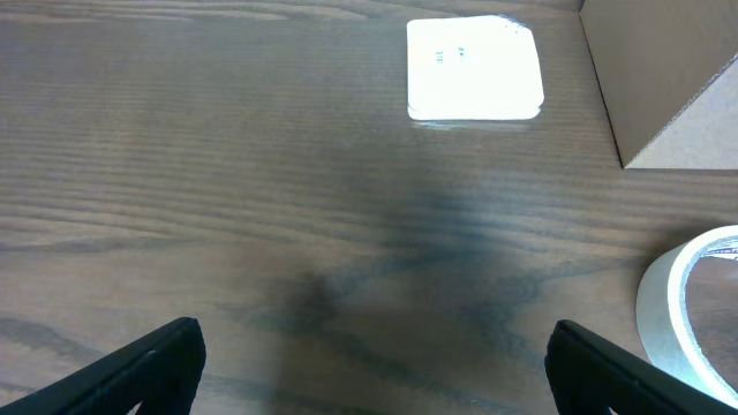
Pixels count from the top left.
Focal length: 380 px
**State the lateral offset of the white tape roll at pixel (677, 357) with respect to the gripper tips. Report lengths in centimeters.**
Around 12 centimeters to the right.

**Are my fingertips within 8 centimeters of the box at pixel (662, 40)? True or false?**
False

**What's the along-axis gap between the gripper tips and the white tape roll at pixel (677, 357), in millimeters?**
About 37 millimeters.

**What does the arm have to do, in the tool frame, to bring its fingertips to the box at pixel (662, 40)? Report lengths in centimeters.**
You'd move 14 centimeters to the right, 7 centimeters up and 13 centimeters forward.

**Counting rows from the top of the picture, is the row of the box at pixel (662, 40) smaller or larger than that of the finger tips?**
The row number is smaller for the box at pixel (662, 40).

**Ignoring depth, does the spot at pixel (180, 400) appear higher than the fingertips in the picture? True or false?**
False.

